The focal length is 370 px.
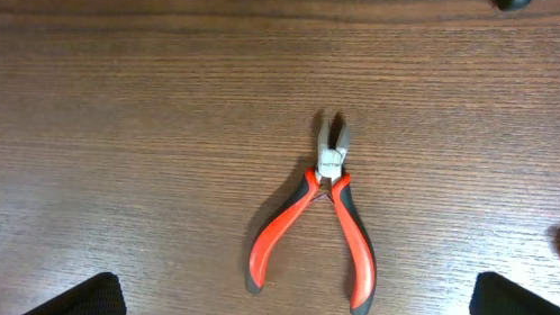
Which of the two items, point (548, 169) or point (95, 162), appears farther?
point (95, 162)

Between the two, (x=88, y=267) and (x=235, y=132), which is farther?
(x=88, y=267)

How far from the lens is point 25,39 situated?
22.1cm

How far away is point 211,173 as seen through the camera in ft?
0.70

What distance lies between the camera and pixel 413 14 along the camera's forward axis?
0.18m

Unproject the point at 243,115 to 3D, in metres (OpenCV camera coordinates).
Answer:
(-0.020, -0.023, 0.203)

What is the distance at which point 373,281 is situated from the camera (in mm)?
198

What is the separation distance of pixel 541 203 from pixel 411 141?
0.07 m

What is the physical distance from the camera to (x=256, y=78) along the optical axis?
0.20m

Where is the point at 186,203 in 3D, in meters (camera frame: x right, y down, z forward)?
(-0.056, 0.027, 0.221)

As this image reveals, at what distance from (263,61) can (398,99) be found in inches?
2.90

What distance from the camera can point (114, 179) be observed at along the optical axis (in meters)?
0.23

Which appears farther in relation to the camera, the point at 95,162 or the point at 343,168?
the point at 95,162

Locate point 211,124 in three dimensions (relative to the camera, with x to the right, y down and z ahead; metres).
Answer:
(-0.038, -0.019, 0.208)

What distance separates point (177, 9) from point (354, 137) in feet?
0.39

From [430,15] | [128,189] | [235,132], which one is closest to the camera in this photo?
[430,15]

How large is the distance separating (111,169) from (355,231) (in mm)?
151

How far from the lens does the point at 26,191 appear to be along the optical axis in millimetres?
242

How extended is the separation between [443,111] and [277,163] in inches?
3.60

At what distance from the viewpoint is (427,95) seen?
182mm

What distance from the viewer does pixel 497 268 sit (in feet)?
0.63

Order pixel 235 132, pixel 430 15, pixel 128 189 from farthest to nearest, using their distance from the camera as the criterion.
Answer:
pixel 128 189 > pixel 235 132 > pixel 430 15

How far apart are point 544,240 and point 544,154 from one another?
0.05 m
